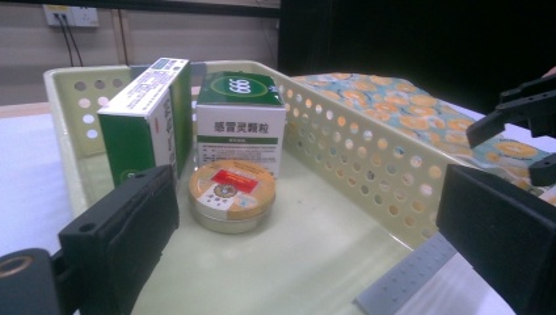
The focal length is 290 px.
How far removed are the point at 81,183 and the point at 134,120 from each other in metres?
0.050

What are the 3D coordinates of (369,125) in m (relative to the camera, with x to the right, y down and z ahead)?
(0.076, -0.027, 0.237)

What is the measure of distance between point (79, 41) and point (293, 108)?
1.298 m

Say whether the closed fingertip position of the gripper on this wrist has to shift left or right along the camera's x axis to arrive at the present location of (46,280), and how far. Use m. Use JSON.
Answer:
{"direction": "left", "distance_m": 0.049}

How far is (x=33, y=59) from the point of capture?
1117 millimetres

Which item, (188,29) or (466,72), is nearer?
(466,72)

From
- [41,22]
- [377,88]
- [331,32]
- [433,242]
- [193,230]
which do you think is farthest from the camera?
[331,32]

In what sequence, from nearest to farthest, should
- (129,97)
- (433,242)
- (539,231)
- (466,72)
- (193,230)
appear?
1. (539,231)
2. (433,242)
3. (129,97)
4. (193,230)
5. (466,72)

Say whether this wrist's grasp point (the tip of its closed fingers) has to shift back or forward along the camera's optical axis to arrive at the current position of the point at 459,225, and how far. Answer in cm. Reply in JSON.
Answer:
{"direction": "back", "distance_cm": 2.7}

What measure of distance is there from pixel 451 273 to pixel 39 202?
32.5cm

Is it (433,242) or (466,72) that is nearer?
(433,242)

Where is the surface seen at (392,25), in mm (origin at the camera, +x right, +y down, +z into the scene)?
(441, -509, 1090)

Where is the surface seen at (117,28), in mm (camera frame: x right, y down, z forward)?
(-715, -575, 1254)

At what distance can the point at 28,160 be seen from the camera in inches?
10.35

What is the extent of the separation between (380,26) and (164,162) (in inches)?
46.41

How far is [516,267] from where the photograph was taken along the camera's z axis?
0.067 metres

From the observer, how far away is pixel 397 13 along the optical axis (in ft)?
3.496

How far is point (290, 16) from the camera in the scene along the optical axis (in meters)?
1.525

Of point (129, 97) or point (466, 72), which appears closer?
point (129, 97)

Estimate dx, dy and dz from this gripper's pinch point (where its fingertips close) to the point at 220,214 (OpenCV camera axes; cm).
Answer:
(-5.2, 3.4, 9.6)

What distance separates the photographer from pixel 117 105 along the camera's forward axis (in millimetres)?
170

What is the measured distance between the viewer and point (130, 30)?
130.5 centimetres

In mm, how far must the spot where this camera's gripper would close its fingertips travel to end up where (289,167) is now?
192

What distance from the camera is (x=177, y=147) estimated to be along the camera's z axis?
247 mm

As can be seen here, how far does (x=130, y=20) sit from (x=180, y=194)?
1360mm

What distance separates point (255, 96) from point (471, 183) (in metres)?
0.202

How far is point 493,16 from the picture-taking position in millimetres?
803
